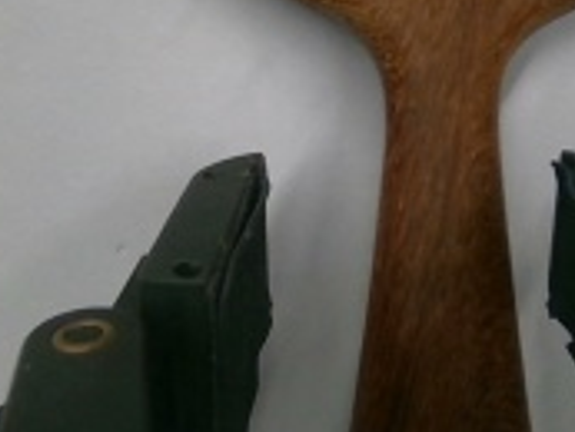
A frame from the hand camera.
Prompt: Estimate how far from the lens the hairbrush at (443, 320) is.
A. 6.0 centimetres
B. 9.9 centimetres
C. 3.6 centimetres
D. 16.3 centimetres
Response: B

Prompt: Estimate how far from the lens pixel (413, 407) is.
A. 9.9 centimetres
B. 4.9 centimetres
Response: A

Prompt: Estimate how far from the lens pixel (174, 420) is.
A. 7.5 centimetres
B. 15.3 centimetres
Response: A

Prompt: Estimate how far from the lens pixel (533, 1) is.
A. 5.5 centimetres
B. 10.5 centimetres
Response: B

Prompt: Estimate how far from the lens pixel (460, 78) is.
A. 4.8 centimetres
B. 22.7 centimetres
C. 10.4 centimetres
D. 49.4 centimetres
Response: C

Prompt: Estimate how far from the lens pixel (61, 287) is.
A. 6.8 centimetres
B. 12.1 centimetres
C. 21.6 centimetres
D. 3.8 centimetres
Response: B

